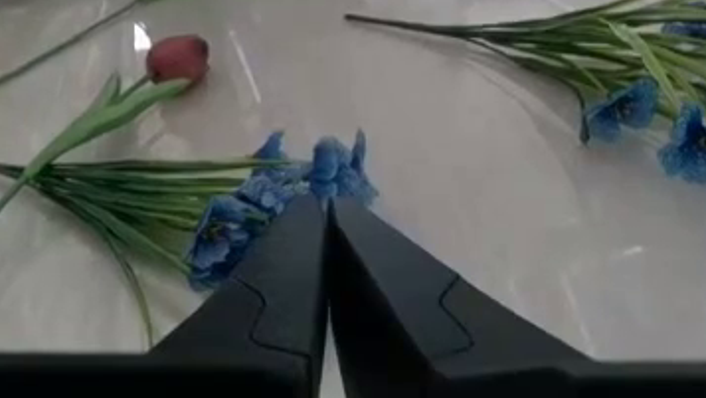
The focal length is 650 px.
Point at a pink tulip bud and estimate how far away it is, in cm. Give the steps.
Position in the image: (178, 52)
Endpoints: (147, 60), (206, 60)
Size in pixels = 206 - 147 = 59 px
Actual size ≈ 3.9 cm
Distance = focal length * actual size / size in pixels = 650 * 3.9 / 59 = 43.0 cm
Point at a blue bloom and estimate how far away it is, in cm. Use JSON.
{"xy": [627, 107], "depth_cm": 30.3}
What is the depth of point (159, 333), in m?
0.262
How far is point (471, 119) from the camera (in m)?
0.352
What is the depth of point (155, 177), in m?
0.321
